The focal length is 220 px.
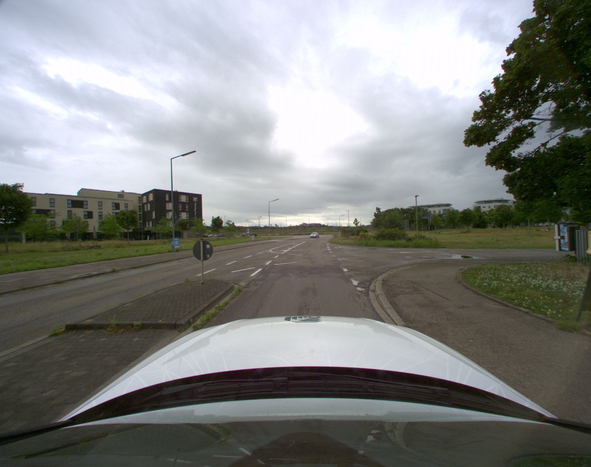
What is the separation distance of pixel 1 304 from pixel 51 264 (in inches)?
378

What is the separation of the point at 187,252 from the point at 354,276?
1583cm

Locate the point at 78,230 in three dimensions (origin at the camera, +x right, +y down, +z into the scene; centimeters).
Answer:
(-6244, -80, 6531)

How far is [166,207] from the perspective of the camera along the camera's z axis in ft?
243

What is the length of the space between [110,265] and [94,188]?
8023cm

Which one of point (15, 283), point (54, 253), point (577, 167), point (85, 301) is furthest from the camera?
point (54, 253)

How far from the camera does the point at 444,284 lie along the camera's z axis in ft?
18.8

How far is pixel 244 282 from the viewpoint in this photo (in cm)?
727

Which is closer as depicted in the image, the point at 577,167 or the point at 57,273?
the point at 577,167

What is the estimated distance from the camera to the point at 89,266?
11644mm

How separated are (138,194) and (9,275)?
83283 millimetres

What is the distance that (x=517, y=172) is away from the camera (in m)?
8.89

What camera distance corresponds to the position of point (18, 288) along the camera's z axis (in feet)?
23.4

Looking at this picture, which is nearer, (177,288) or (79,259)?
(177,288)

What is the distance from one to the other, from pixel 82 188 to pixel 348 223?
82612 mm

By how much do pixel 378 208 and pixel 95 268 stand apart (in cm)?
3974

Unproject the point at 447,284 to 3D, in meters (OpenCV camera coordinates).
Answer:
(3.95, 1.32, 5.68)

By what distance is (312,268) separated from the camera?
32.5ft

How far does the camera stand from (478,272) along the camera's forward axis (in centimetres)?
698

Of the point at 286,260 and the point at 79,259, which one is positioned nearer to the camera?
the point at 286,260

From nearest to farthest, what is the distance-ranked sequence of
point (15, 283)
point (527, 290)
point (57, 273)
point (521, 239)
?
point (527, 290)
point (15, 283)
point (57, 273)
point (521, 239)

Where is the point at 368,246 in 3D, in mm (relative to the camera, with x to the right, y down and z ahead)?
(7870, 1396, 23624)

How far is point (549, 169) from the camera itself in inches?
342
